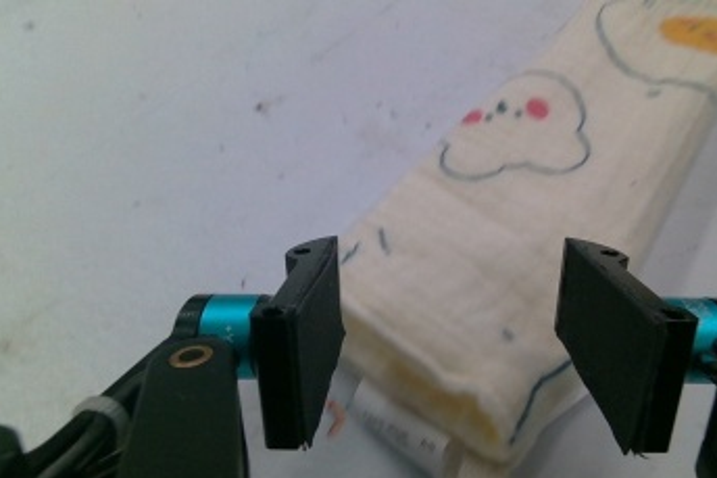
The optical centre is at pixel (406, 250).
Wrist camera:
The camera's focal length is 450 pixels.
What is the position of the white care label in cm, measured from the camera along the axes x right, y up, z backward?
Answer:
(0.3, -4.7, -11.3)
